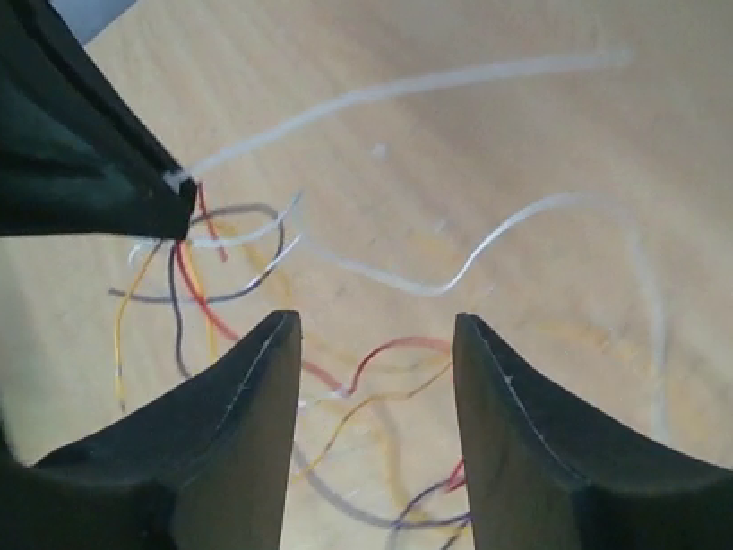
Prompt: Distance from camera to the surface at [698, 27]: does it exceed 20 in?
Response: no

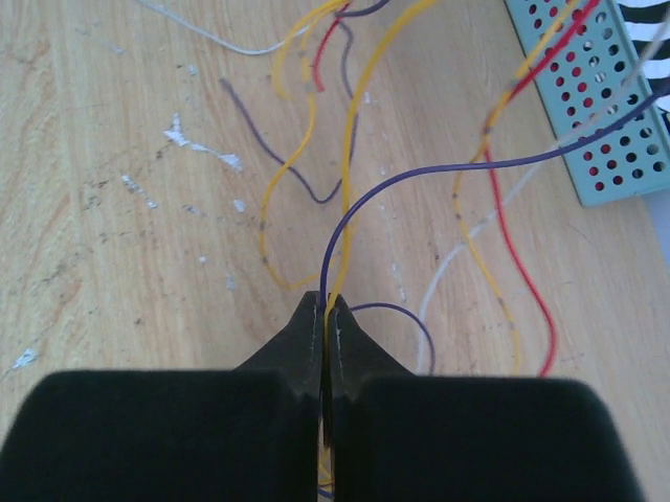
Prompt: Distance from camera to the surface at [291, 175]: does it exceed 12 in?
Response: no

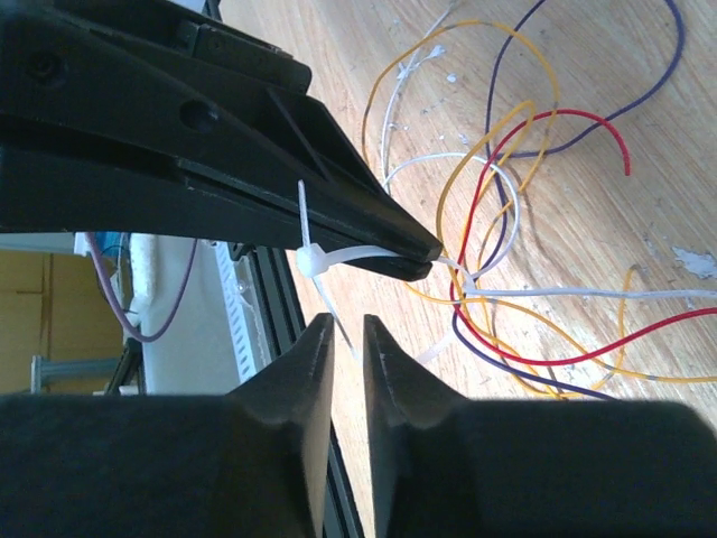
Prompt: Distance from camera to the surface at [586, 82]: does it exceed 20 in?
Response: no

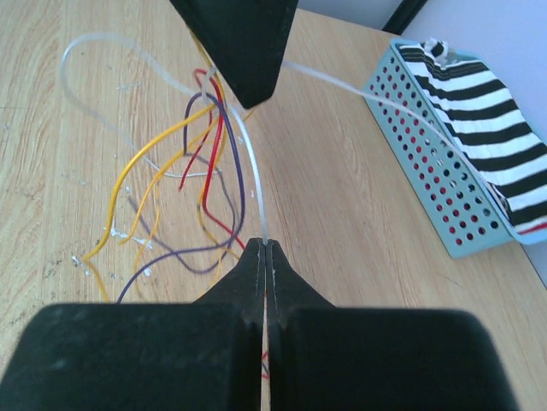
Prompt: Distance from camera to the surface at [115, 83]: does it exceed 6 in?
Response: yes

